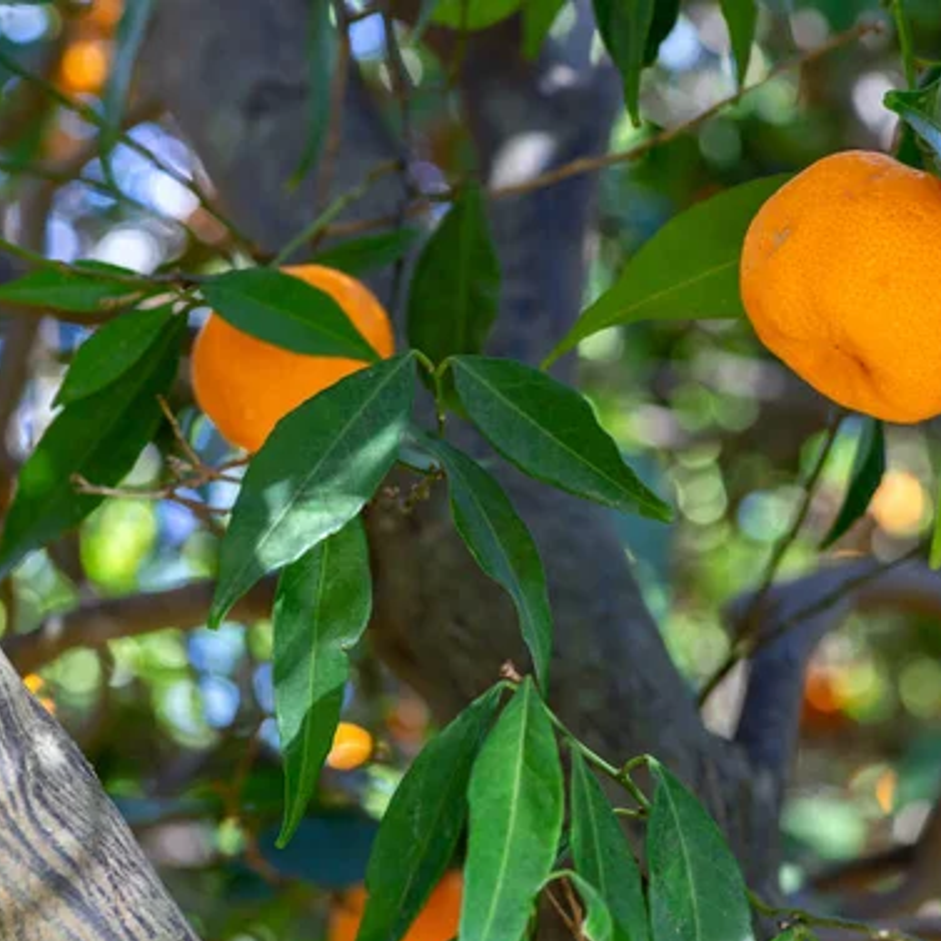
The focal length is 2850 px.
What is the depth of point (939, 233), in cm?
67.0
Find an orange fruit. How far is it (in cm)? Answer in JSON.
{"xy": [882, 288], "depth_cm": 67.0}
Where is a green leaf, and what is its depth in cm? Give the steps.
Pixel: (315, 657)
Opposite edges: (283, 844), (353, 520)
Apparent size = sqrt((353 - 283)^2 + (844 - 520)^2) = 331 px
Physical size: about 7.5 cm
Depth = focal length * physical size / apparent size = 2850 * 7.5 / 331 = 64.6 cm
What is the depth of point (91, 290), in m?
0.762
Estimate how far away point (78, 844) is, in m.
0.625
